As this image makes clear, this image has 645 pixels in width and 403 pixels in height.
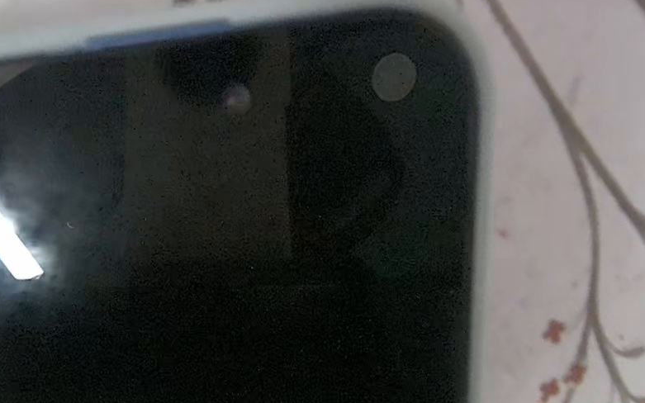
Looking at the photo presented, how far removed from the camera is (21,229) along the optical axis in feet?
0.214

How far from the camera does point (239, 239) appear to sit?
7.4 cm

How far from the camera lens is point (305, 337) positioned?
7.8 cm

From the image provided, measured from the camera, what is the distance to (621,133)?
0.292 feet

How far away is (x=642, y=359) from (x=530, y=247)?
3.1 centimetres

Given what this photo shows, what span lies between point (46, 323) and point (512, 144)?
0.068 meters

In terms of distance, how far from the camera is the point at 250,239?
0.074 m

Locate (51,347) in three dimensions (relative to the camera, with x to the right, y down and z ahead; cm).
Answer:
(-3.6, 1.8, 6.8)

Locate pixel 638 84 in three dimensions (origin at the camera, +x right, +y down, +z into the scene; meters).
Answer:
(0.044, -0.015, 0.088)

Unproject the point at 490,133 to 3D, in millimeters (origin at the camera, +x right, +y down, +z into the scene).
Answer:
(23, -8, 83)

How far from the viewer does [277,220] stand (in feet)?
0.245

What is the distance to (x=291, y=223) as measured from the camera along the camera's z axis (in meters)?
0.075

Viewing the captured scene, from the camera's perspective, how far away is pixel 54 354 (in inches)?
2.68

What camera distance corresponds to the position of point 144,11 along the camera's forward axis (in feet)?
0.226
